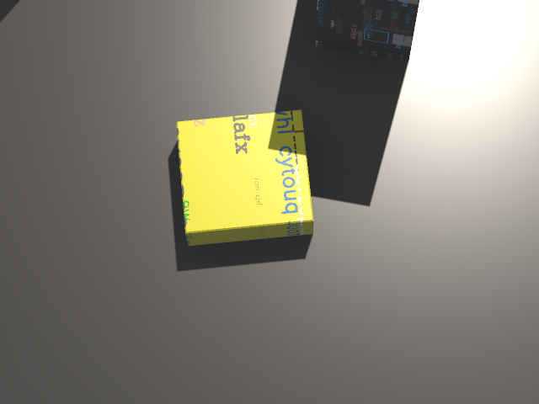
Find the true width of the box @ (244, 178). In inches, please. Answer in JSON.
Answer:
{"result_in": 3.0}
